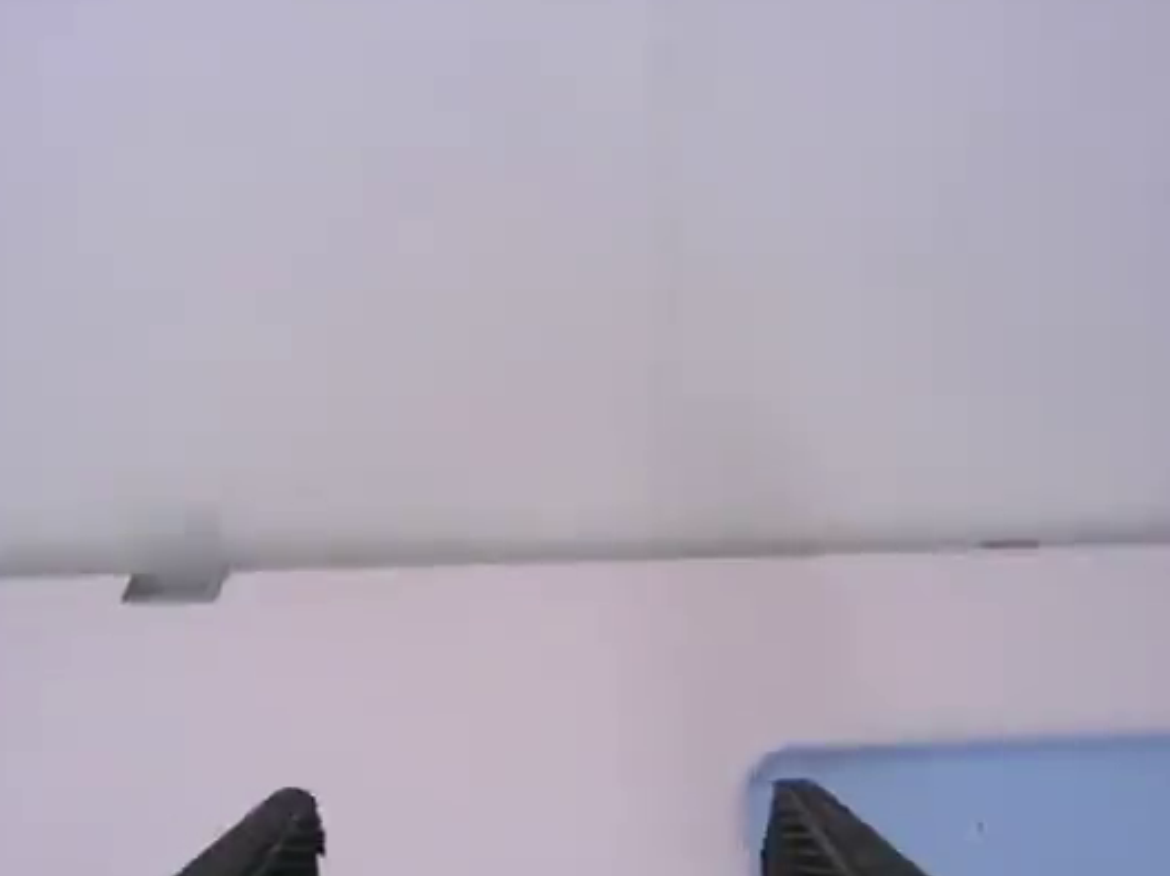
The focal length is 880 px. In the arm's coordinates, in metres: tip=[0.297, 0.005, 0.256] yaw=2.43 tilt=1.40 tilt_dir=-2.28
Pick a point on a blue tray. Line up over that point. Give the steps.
Blue tray: pixel (1102, 848)
Where the gripper would land: below the image
Error right in the image ≈ 0.262 m
Error up in the image ≈ 0.189 m
Image right, in the arm's axes = (cos(yaw), sin(yaw)) = (cos(2.43), sin(2.43)) = (-0.757, 0.653)
Image up, in the arm's axes = (-sin(yaw), cos(yaw)) = (-0.653, -0.757)
Move = error right × image right + error up × image up = 0.262 × (-0.757, 0.653) + 0.189 × (-0.653, -0.757) = (-0.322, 0.028) m
Target = tip + move = (0.297, 0.005) + (-0.322, 0.028) = (-0.025, 0.033) m
Length of the move = √((-0.322)² + 0.028²) = 0.323 m
Lined up before the move (within 0.02 m)? 0.323 ≥ 0.02, so no
